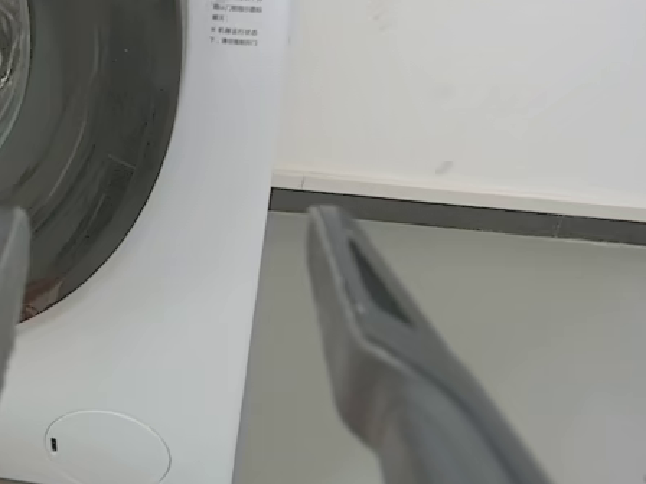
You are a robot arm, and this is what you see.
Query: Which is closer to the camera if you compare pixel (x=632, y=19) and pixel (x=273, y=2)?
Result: Pixel (x=273, y=2).
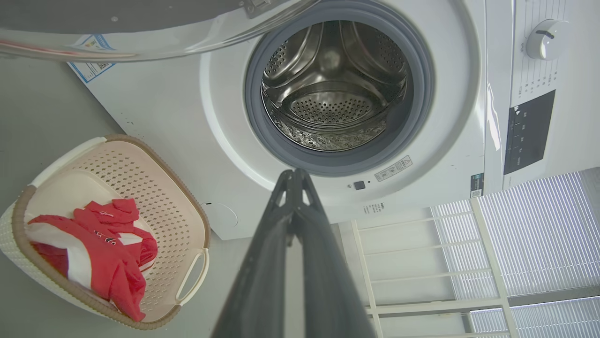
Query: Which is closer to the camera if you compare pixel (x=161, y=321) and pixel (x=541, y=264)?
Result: Pixel (x=161, y=321).
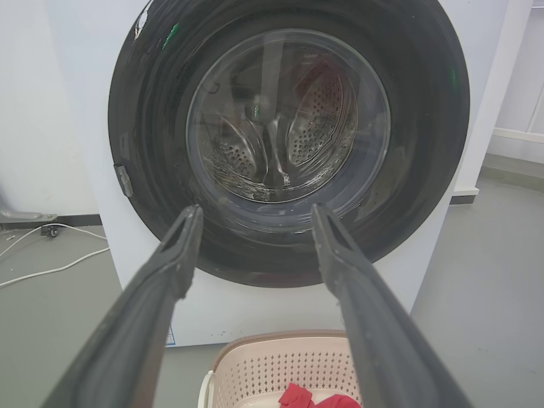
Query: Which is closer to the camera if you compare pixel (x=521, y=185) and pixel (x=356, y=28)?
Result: Pixel (x=356, y=28).
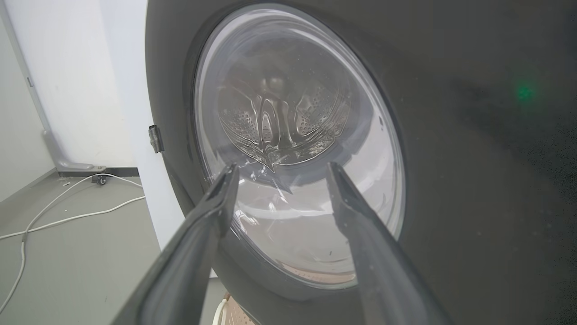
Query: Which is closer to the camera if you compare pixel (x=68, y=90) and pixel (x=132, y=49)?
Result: Pixel (x=132, y=49).
